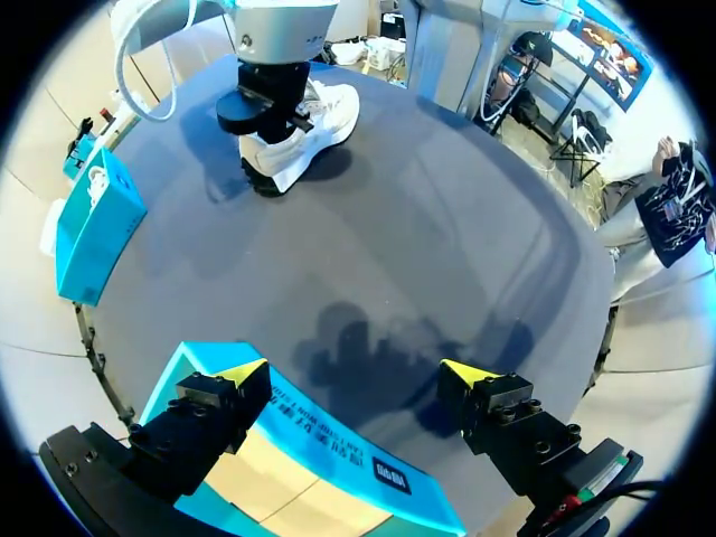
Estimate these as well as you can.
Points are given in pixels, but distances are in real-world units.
(1) Straight-line distance, the spot at pixel (418, 386) to the spot at pixel (467, 314)? Reply in plain English.
Solution: 12.5 cm
(2) How far away from the viewer does the spot at pixel (348, 337) sit? Reply in plain English.
Solution: Approximately 31.2 cm.
(3) how far away is the spot at pixel (467, 314) from the camera in this shot
Reply in plain English.
Solution: 31.9 cm.
